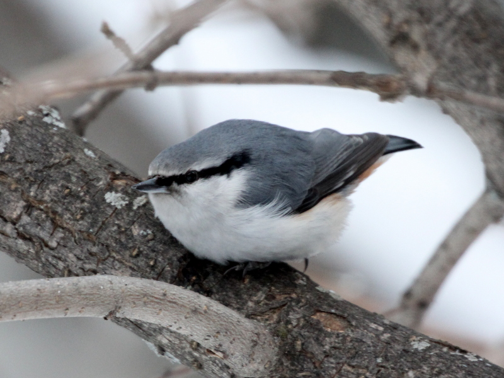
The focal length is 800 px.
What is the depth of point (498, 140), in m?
0.342
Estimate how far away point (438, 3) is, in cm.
33.5
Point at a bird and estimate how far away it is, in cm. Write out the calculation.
Location: (261, 189)
Edge pixels: (152, 205), (419, 147)
Size in the image = √((419 - 152)² + (205 - 147)²) = 273 px
Actual size ≈ 11.7 cm
Depth = focal length · actual size / size in the image = 800 · 11.7 / 273 = 34.3 cm
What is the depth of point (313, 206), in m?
0.353
